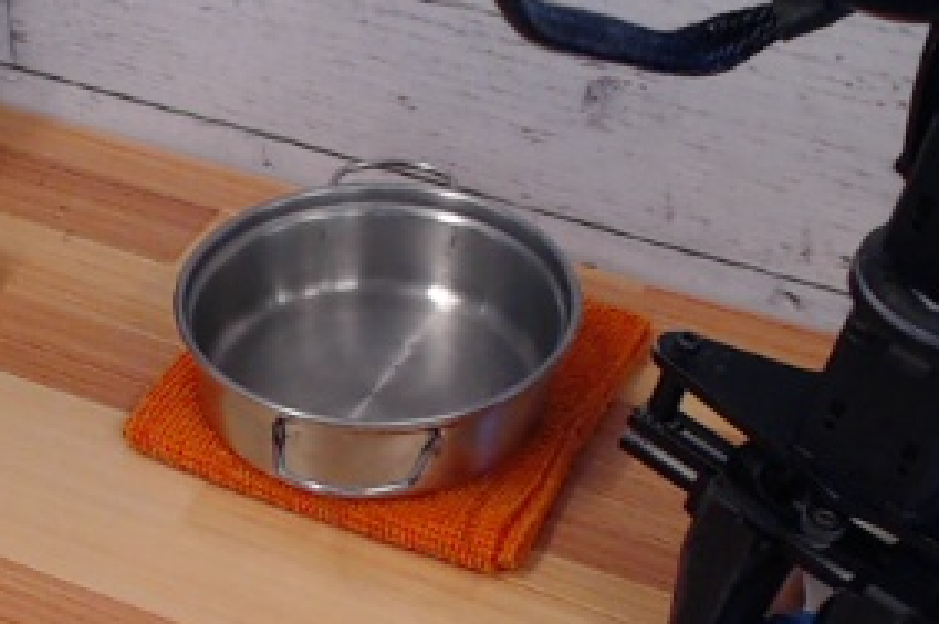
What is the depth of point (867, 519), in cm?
39.7
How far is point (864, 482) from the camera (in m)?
0.395
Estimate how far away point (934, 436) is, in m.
0.379
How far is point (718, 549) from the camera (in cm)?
42.4
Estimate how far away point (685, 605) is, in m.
0.438
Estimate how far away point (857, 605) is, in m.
0.405
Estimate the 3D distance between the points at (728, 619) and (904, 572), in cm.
4.5
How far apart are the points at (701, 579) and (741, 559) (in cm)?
1.3
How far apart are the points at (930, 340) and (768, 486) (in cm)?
6.3
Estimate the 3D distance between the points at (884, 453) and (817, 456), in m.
0.015
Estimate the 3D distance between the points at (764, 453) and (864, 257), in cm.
5.7
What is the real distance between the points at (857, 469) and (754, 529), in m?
0.027
